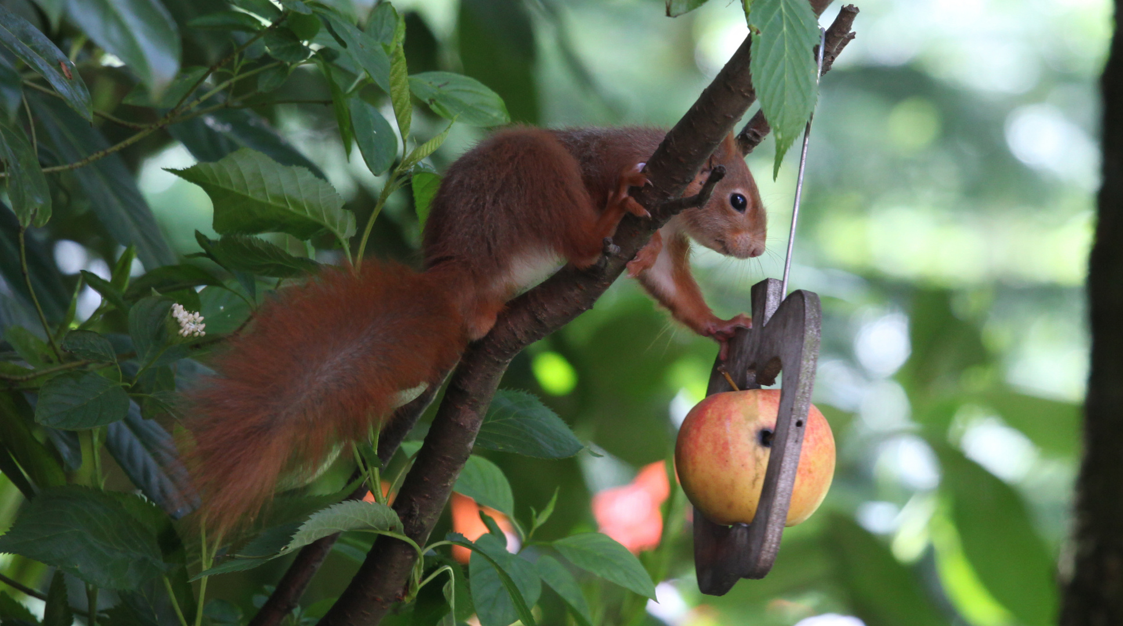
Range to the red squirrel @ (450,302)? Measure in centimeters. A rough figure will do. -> about 67 cm
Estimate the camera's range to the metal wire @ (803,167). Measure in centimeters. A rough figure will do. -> about 59 cm
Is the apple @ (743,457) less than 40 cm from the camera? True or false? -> false
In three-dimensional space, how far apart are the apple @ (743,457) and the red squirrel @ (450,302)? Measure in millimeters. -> about 188 mm
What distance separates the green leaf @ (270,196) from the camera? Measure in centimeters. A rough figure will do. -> about 59 cm
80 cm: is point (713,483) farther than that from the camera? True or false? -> false
